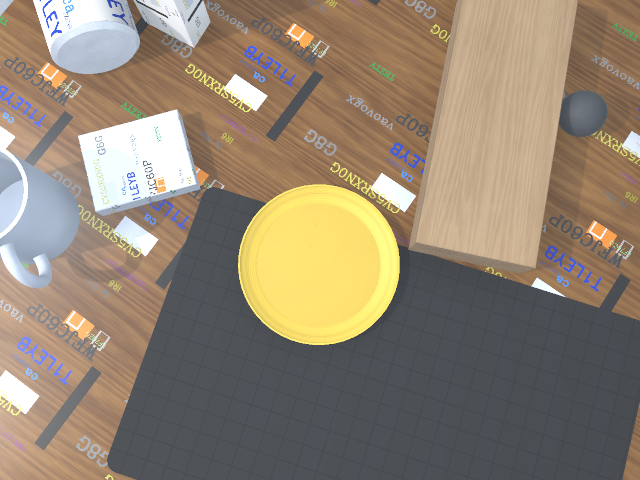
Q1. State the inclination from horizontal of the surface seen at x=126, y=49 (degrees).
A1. 90°

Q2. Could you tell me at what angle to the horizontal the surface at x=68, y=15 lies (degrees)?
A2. 9°

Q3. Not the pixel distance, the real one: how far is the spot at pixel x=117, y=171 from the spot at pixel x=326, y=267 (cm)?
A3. 19.7 centimeters

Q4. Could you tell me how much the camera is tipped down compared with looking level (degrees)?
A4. 81°

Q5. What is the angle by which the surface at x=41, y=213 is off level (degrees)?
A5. 90°

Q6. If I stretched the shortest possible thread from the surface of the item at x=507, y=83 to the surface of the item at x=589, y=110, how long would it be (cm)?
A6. 0.6 centimeters

